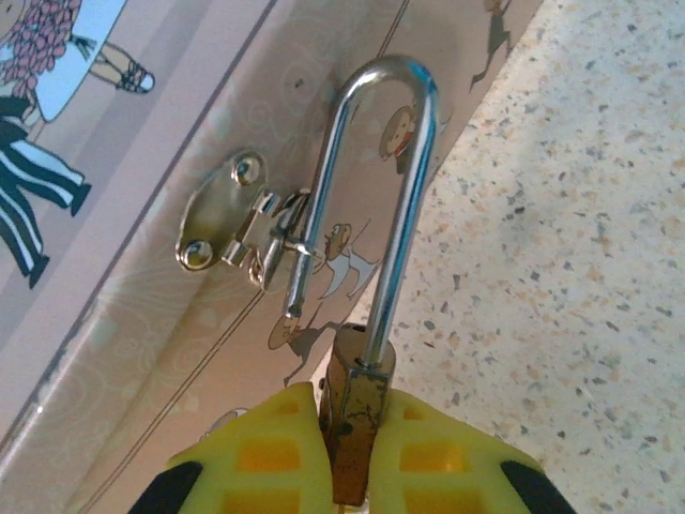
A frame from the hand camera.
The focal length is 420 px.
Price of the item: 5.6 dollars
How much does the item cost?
The item costs 5.6 dollars.

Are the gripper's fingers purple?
No, the gripper's fingers are yellow.

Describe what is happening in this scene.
A yellow gripper is holding an open brass padlock with a long silver shackle. The shackle is hooked at the metal clasp of a box decorated with cartoon figures. The box rests on a pale speckled surface.

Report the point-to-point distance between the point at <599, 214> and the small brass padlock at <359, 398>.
Approximately 8.7cm.

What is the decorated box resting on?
The decorated box is on a pale, speckled surface.

